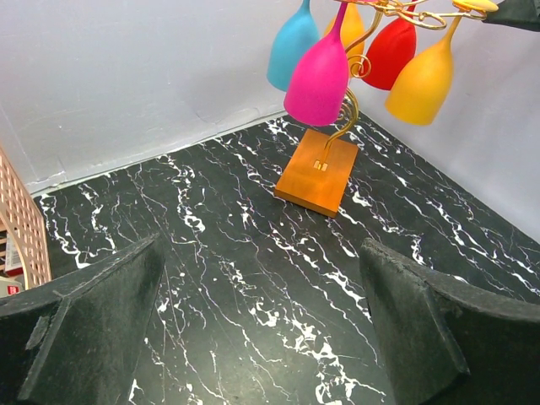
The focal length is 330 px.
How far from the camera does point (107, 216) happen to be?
54.1 cm

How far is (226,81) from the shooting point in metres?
0.675

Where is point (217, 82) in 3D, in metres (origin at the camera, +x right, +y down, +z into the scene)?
(-0.094, -0.246, 0.663)

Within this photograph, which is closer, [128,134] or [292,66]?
[292,66]

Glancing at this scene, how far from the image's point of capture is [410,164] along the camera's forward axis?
2.412ft

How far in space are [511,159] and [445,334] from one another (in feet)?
2.396

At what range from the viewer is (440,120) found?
73.5 centimetres

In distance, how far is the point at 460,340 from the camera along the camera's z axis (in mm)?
71

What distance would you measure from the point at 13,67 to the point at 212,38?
1.020ft

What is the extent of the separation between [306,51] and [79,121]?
38.3cm

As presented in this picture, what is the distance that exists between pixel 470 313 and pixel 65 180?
2.116 feet

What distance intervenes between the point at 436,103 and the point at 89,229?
560mm

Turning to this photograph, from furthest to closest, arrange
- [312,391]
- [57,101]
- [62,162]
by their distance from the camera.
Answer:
[62,162], [57,101], [312,391]

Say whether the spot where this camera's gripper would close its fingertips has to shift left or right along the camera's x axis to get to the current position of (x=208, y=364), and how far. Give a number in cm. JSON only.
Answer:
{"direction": "left", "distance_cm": 6.8}

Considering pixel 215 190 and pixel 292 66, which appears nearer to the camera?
pixel 292 66

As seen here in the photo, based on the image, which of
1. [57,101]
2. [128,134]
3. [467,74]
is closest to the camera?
[57,101]

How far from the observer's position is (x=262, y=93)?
2.485 ft

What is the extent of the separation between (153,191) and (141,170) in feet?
0.196

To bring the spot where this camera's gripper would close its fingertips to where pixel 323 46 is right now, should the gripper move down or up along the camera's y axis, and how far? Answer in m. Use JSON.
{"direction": "up", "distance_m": 0.219}

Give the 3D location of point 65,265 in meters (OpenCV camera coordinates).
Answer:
(-0.288, 0.088, 0.475)

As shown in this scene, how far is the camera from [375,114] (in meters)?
0.855

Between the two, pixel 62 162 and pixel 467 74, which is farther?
pixel 467 74

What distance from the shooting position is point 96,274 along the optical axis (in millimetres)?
97

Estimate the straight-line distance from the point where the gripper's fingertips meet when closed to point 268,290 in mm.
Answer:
359

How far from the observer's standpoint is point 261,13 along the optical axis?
62.4cm

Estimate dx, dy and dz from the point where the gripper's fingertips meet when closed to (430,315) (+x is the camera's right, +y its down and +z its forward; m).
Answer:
(0.045, 0.009, -0.065)

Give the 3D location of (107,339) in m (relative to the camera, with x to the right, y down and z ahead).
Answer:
(-0.046, 0.040, 0.096)
